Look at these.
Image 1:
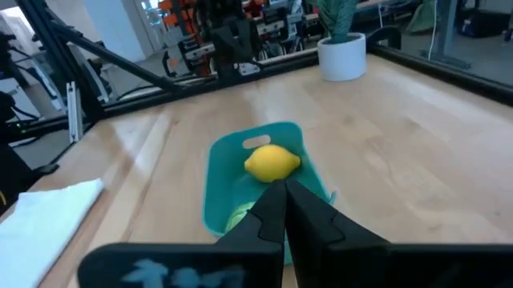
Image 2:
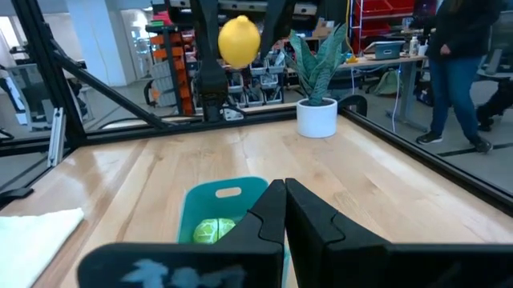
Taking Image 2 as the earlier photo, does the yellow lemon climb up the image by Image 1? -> no
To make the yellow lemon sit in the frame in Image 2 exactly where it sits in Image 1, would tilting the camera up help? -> yes
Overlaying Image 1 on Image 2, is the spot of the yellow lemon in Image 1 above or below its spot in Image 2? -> below
